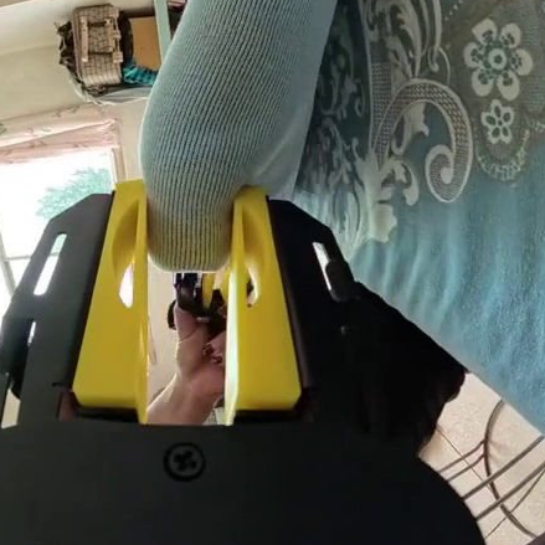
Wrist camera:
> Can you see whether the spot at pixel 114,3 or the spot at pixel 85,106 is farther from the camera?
spot at pixel 85,106
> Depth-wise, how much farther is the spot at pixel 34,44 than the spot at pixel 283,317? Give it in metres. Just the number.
1.96
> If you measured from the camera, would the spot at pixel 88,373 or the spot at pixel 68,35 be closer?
spot at pixel 88,373
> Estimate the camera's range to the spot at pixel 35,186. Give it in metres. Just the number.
2.87
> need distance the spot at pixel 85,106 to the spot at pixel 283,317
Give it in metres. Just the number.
3.29
